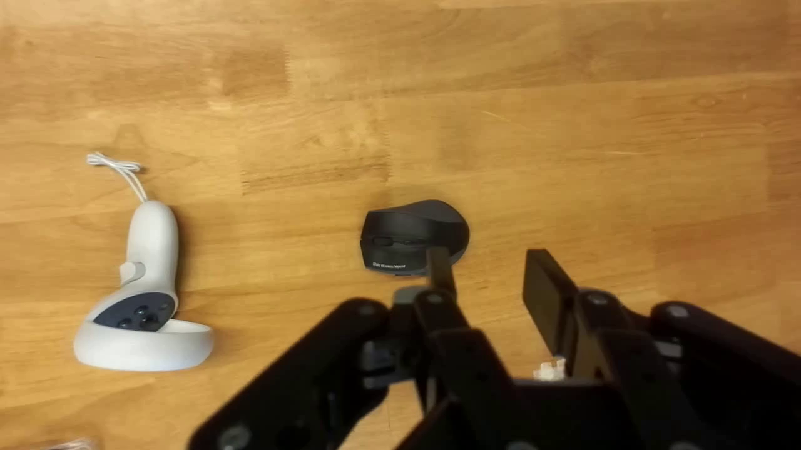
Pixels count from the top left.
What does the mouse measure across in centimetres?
6.6

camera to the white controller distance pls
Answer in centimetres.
36.8

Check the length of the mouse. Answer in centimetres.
10.0

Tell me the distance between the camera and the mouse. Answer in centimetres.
40.3

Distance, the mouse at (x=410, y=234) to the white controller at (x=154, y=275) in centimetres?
21.2

